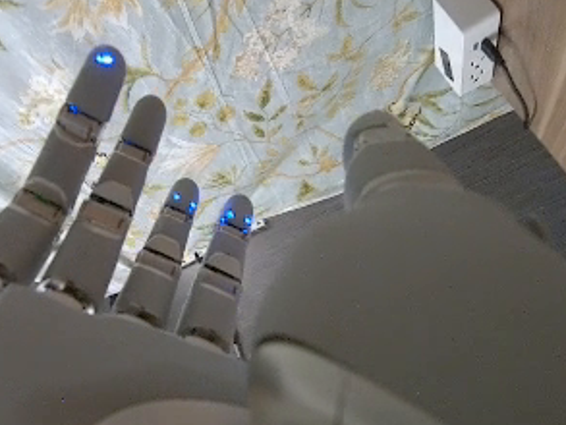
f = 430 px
**Question:** So how far away from us is point <333, 39> in this picture?
Options: 58 mm | 614 mm | 280 mm | 128 mm
**Answer:** 614 mm

**Question:** the depth at point <53, 51>?
Options: 432 mm | 241 mm
**Answer:** 432 mm

**Question:** What's nearer the camera in this picture, point <116, 2> or point <244, 47>?
Options: point <116, 2> | point <244, 47>
**Answer:** point <116, 2>

**Question:** How far off is point <358, 114> from whoever took this picture?
Options: 788 mm | 529 mm
**Answer:** 788 mm

**Question:** In terms of depth, which comes first from the camera: point <317, 95> or point <308, 170>?
Options: point <308, 170> | point <317, 95>
**Answer:** point <317, 95>

**Question:** I want to know how far point <116, 2> is from point <358, 114>.
Options: 466 mm | 1702 mm | 717 mm | 1105 mm
**Answer:** 466 mm

**Question:** how far apart point <333, 39> and point <244, 47>
Options: 129 mm | 81 mm
**Answer:** 129 mm

**Question:** I'm wondering how far point <308, 170> is from point <53, 51>.
Options: 836 mm | 336 mm | 530 mm
**Answer:** 530 mm

